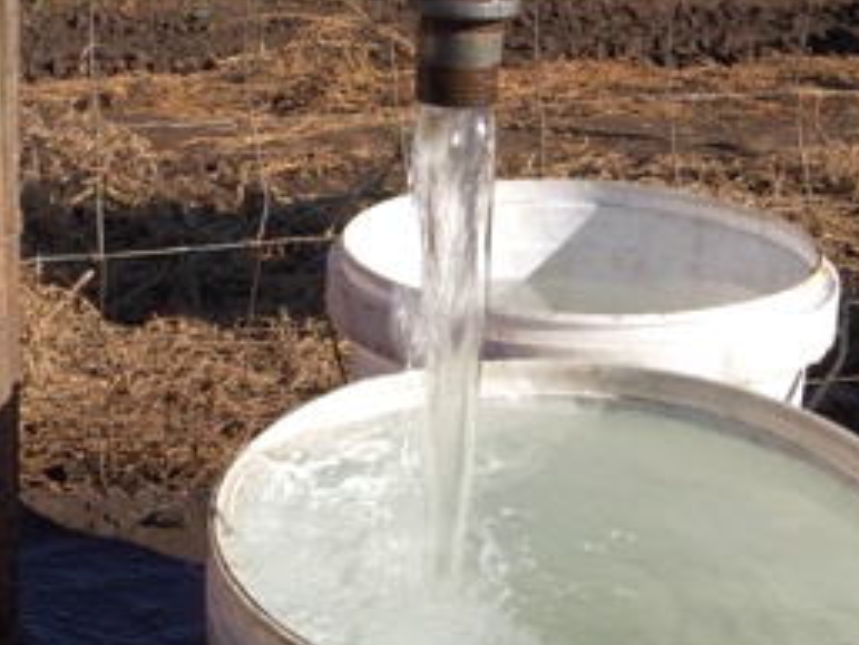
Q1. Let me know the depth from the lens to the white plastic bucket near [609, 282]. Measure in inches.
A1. 56.0

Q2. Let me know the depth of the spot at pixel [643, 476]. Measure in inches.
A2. 41.9

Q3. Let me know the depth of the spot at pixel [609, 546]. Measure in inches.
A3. 40.5

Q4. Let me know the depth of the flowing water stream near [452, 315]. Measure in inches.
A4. 39.6

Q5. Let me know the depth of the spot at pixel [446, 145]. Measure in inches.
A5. 37.5

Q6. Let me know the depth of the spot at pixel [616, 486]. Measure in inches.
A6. 41.8

